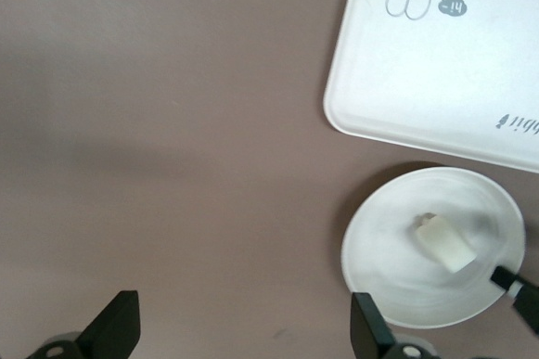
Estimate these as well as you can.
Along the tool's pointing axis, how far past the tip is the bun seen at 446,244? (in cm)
22.8 cm.
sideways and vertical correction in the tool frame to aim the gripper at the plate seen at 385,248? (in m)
Right: 0.150 m, down: 0.045 m.
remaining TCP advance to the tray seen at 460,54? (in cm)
21.1 cm.
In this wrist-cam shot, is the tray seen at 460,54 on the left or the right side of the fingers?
Right.
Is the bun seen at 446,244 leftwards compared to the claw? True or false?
False.
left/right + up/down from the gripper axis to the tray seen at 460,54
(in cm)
Right: 20.4 cm, up: 16.9 cm.
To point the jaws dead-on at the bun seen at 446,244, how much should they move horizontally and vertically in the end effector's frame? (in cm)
Right: 20.7 cm, down: 3.1 cm.
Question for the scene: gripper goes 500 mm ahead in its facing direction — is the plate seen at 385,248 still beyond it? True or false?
False.
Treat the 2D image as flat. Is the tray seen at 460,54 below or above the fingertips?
Above.
